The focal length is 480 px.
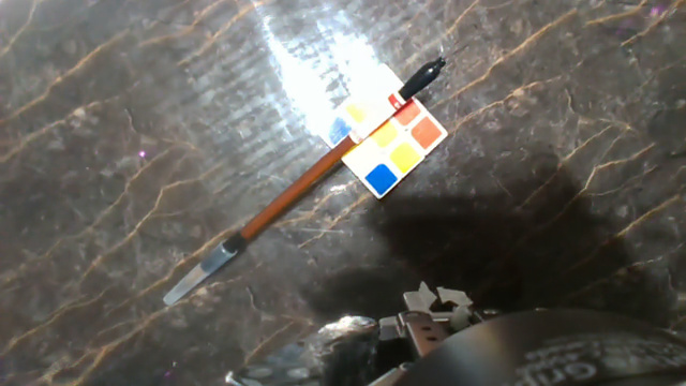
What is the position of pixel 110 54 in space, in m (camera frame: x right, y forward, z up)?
(-0.156, 0.319, 0.093)

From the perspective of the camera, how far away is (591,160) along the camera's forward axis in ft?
1.073

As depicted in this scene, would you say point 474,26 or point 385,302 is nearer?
point 474,26

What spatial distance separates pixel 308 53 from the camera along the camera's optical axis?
1.047 feet

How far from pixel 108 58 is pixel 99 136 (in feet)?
0.170

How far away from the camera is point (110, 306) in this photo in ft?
1.115

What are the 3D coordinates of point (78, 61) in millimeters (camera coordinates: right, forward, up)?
(-178, 320, 88)

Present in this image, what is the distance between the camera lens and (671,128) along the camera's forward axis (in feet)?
1.064

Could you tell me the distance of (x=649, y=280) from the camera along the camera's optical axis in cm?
33.6

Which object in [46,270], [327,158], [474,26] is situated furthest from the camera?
[46,270]

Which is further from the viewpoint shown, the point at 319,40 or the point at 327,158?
the point at 319,40

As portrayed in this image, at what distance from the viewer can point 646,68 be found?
31.9 centimetres

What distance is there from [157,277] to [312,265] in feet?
0.354

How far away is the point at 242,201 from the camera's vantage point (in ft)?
1.086

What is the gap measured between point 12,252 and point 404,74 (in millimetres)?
295

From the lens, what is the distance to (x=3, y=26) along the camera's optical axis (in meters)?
0.317

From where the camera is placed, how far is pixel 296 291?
13.31 inches

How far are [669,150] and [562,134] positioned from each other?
73 millimetres

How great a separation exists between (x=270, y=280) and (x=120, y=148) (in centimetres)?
13.4

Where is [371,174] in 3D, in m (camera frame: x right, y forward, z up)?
(0.012, 0.282, 0.013)

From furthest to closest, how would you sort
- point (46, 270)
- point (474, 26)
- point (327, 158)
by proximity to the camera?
point (46, 270)
point (474, 26)
point (327, 158)

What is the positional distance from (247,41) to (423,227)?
6.74 inches

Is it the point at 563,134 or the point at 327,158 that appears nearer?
the point at 327,158
